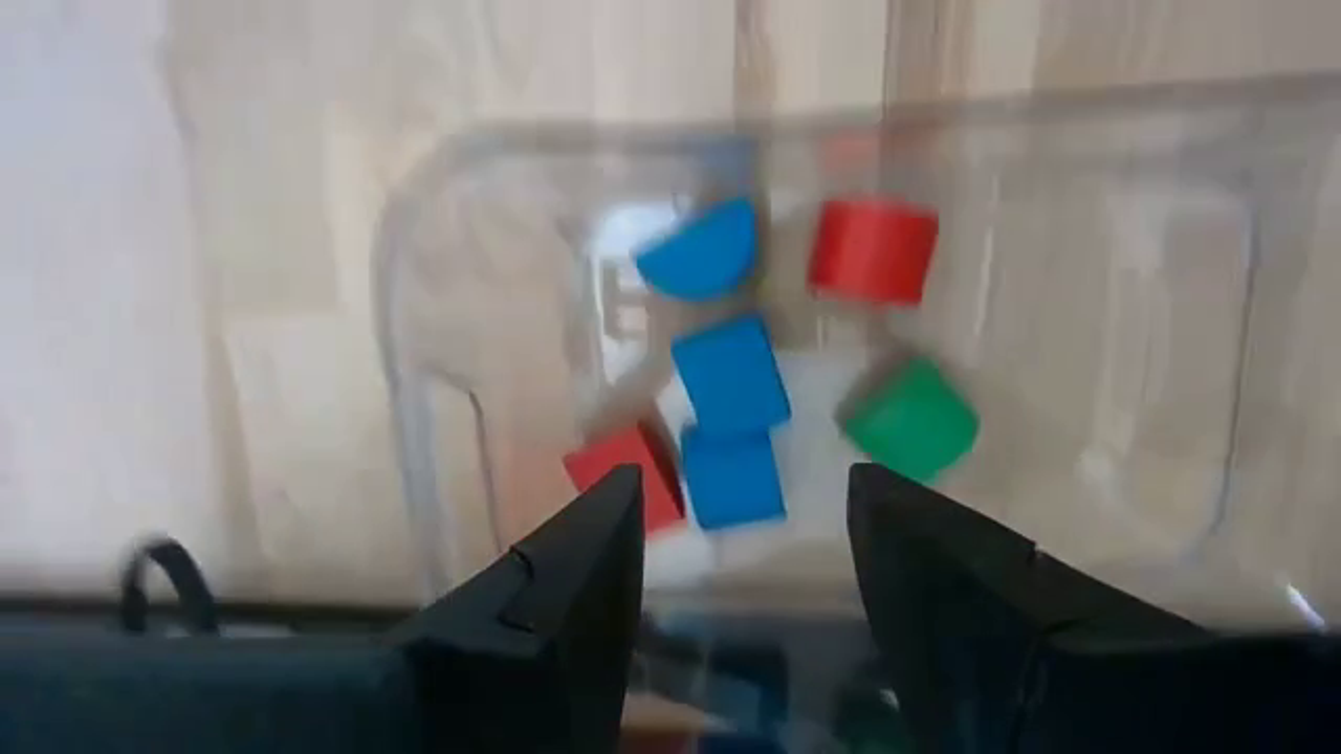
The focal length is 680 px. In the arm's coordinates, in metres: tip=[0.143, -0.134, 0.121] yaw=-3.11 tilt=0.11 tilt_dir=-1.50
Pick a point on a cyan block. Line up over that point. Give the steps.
Cyan block: pixel (723, 357)
Spot straight below the gripper: (711, 366)
Offset right in the picture ~ 0.004 m
Offset up in the picture ~ 0.003 m
Picture right, in the arm's axes = (cos(yaw), sin(yaw)) = (cos(-3.11), sin(-3.11)) = (-1.000, -0.032)
Picture up, in the arm's axes = (-sin(yaw), cos(yaw)) = (0.032, -1.000)
Move = offset right * picture right + offset up * picture up = 0.004 * (-1.000, -0.032) + 0.003 * (0.032, -1.000) = (-0.004, -0.003) m
Goal = tip + move = (0.143, -0.134) + (-0.004, -0.003) = (0.139, -0.137) m
Distance to move = sqrt((-0.004)**2 + (-0.003)**2) = 0.005 m
Lined up before moving (within 0.02 m)? 0.005 < 0.02, so yes
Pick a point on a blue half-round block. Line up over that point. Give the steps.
Blue half-round block: pixel (696, 262)
Spot straight below the gripper: (711, 366)
Offset right in the picture ~ -0.005 m
Offset up in the picture ~ 0.032 m
Picture right, in the arm's axes = (cos(yaw), sin(yaw)) = (cos(-3.11), sin(-3.11)) = (-1.000, -0.032)
Picture up, in the arm's axes = (-sin(yaw), cos(yaw)) = (0.032, -1.000)
Move = offset right * picture right + offset up * picture up = -0.005 * (-1.000, -0.032) + 0.032 * (0.032, -1.000) = (0.006, -0.032) m
Goal = tip + move = (0.143, -0.134) + (0.006, -0.032) = (0.149, -0.166) m
Distance to move = sqrt(0.006**2 + (-0.032)**2) = 0.033 m
Lined up before moving (within 0.02 m)? 0.033 >= 0.02, so no
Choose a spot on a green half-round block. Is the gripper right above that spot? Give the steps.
Green half-round block: pixel (910, 426)
Spot straight below the gripper: (711, 366)
Offset right in the picture ~ 0.063 m
Offset up in the picture ~ -0.021 m
Picture right, in the arm's axes = (cos(yaw), sin(yaw)) = (cos(-3.11), sin(-3.11)) = (-1.000, -0.032)
Picture up, in the arm's axes = (-sin(yaw), cos(yaw)) = (0.032, -1.000)
Move = offset right * picture right + offset up * picture up = 0.063 * (-1.000, -0.032) + (-0.021) * (0.032, -1.000) = (-0.064, 0.019) m
Goal = tip + move = (0.143, -0.134) + (-0.064, 0.019) = (0.079, -0.115) m
Distance to move = sqrt((-0.064)**2 + 0.019**2) = 0.067 m
Lined up (within 0.02 m)? 0.067 >= 0.02, so no
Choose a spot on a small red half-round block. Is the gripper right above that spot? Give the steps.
Small red half-round block: pixel (631, 447)
Spot straight below the gripper: (711, 366)
Offset right in the picture ~ -0.026 m
Offset up in the picture ~ -0.027 m
Picture right, in the arm's axes = (cos(yaw), sin(yaw)) = (cos(-3.11), sin(-3.11)) = (-1.000, -0.032)
Picture up, in the arm's axes = (-sin(yaw), cos(yaw)) = (0.032, -1.000)
Move = offset right * picture right + offset up * picture up = -0.026 * (-1.000, -0.032) + (-0.027) * (0.032, -1.000) = (0.025, 0.028) m
Goal = tip + move = (0.143, -0.134) + (0.025, 0.028) = (0.168, -0.106) m
Distance to move = sqrt(0.025**2 + 0.028**2) = 0.038 m
Lined up (within 0.02 m)? 0.038 >= 0.02, so no
